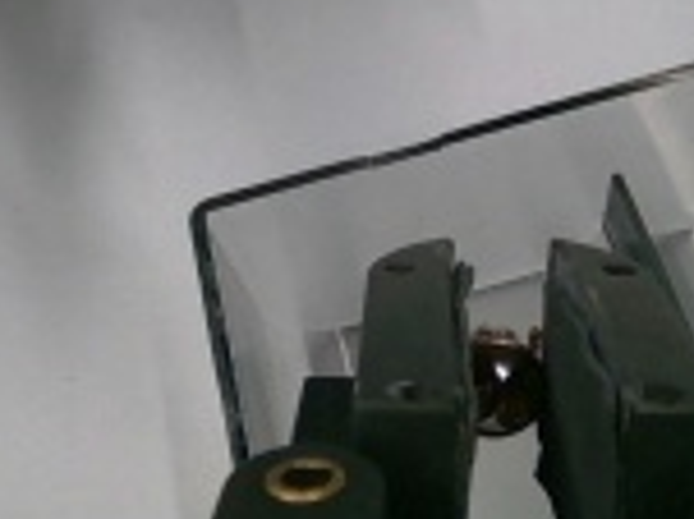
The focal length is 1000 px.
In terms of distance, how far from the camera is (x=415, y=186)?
0.142 meters

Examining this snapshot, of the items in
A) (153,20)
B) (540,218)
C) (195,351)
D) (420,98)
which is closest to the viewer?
(540,218)

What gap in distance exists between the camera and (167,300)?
0.186 meters

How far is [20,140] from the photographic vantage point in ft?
0.690

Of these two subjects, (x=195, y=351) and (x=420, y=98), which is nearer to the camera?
(x=195, y=351)

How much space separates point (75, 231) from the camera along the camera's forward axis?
0.645 feet

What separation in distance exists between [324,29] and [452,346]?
14.5 cm

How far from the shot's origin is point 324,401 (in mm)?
85

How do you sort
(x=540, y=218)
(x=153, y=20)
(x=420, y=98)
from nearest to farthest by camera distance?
(x=540, y=218) → (x=420, y=98) → (x=153, y=20)

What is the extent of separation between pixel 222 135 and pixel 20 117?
0.045 metres

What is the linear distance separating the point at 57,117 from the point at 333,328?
0.082m

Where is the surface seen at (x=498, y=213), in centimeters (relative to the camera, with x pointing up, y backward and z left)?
(0.7, -15.3, -2.3)

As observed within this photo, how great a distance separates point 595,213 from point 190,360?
2.94 inches

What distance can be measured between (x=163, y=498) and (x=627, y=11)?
13.2 centimetres

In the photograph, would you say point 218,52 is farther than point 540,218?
Yes

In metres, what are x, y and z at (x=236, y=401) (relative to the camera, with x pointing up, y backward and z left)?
(-0.016, -0.110, 0.012)

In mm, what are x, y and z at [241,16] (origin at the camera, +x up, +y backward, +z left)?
(53, -219, 23)

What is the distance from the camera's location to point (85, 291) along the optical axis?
0.190 meters

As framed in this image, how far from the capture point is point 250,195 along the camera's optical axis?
13.7 centimetres

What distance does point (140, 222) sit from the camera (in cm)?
19.6

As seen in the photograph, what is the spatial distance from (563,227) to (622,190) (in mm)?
14

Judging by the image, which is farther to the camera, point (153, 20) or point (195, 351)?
point (153, 20)

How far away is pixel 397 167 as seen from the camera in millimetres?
137
